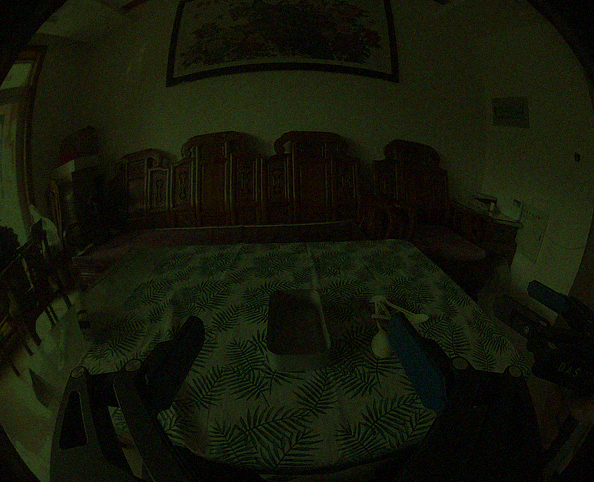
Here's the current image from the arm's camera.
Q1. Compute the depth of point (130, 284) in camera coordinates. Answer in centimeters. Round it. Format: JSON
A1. {"result_cm": 65}

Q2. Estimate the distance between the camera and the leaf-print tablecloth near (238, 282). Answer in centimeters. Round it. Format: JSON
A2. {"result_cm": 70}

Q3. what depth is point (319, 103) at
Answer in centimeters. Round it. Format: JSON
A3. {"result_cm": 138}

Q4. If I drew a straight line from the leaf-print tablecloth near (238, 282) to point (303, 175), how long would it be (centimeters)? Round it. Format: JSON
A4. {"result_cm": 107}

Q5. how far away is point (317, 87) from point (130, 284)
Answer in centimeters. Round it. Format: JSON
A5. {"result_cm": 165}

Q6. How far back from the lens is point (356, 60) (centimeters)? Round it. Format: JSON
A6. {"result_cm": 121}

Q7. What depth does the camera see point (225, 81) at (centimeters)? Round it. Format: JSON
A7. {"result_cm": 127}

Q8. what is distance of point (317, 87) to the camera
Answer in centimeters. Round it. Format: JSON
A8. {"result_cm": 133}

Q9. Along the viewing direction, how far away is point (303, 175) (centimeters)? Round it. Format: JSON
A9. {"result_cm": 153}

